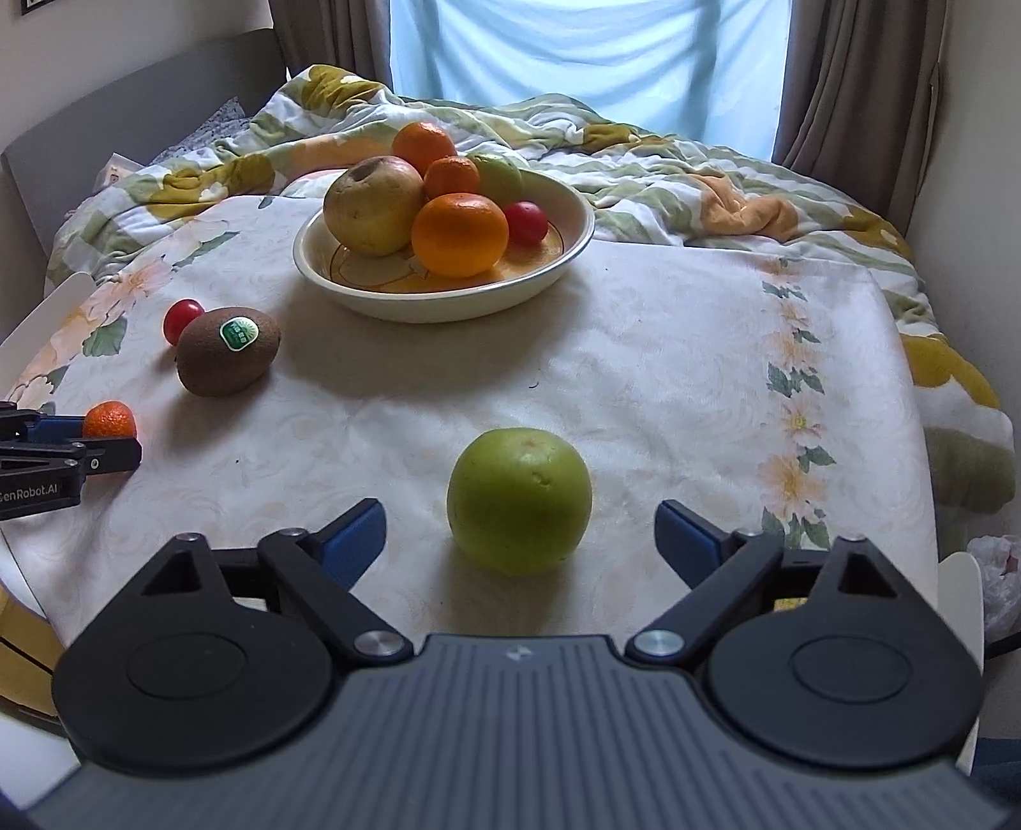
With the camera held level facing north, which way from centre lies the red tomato @ x=182, y=312, east or west? -> west
For an observer opposite the camera and looking at it, does the large green fruit @ x=519, y=494 appear to the right of the red tomato @ x=182, y=312? -> no
